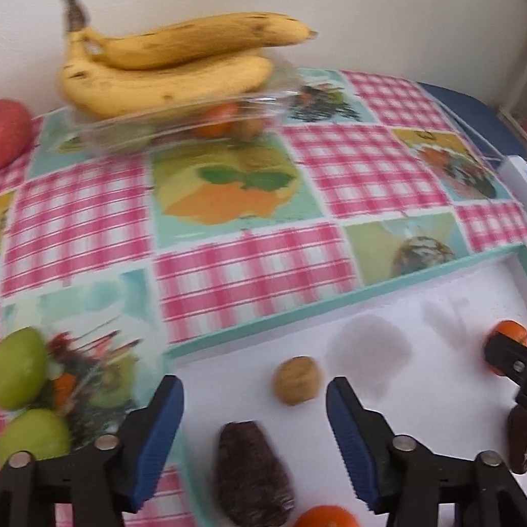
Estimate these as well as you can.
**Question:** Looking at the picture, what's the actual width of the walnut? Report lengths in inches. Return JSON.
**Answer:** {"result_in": 1.1}

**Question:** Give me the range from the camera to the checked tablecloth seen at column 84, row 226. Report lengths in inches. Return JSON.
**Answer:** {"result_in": 7.7}

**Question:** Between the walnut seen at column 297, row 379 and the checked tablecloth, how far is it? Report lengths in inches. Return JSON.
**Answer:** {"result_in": 6.9}

